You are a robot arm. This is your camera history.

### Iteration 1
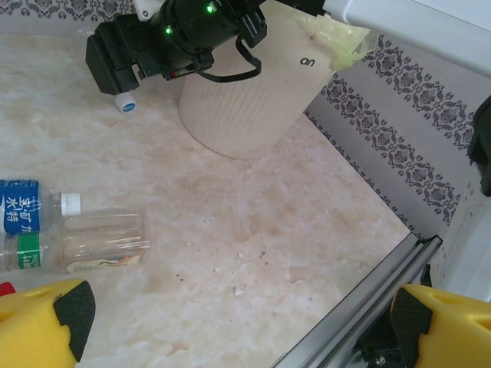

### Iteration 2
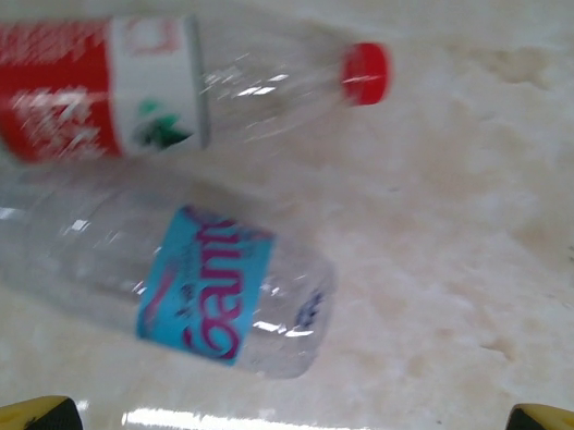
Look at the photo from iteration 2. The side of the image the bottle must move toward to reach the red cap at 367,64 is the right.
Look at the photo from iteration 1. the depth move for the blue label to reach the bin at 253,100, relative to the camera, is farther
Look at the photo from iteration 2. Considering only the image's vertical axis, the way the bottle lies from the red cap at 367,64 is down.
